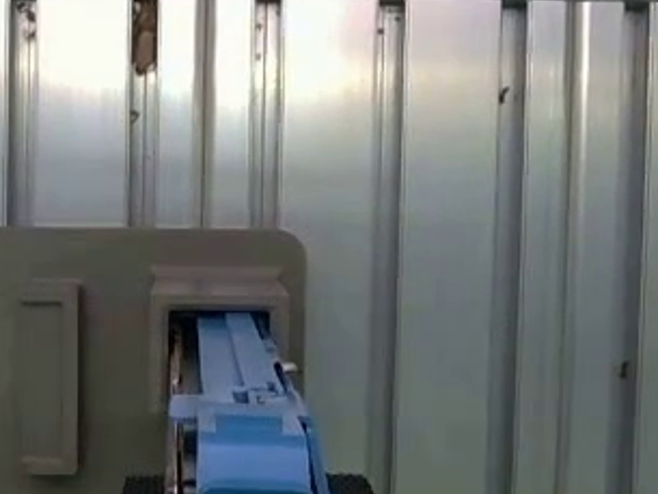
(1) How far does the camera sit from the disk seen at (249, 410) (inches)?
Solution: About 5.7 in from the camera.
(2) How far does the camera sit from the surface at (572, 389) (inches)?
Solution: About 11.9 in from the camera.
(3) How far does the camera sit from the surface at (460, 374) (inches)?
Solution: About 11.6 in from the camera.
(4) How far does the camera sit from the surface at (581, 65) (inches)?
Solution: About 11.5 in from the camera.
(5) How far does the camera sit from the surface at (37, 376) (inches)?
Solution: About 10.2 in from the camera.
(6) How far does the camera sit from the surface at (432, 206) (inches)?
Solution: About 11.4 in from the camera.
